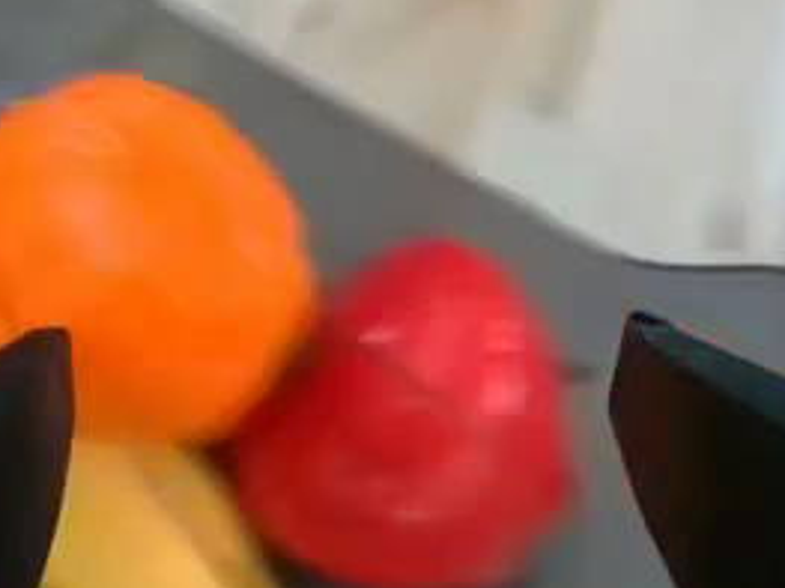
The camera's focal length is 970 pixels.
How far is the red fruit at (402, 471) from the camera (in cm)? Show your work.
Physical size ≈ 5.4 cm
Endpoints: (331, 578), (522, 296)
Size in the image = sqrt((522 - 331)^2 + (578 - 296)^2) = 341 px
Depth = focal length * physical size / size in the image = 970 * 5.4 / 341 = 15.4 cm
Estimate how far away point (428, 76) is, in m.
0.23
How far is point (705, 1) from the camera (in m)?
0.28
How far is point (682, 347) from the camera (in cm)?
9.6
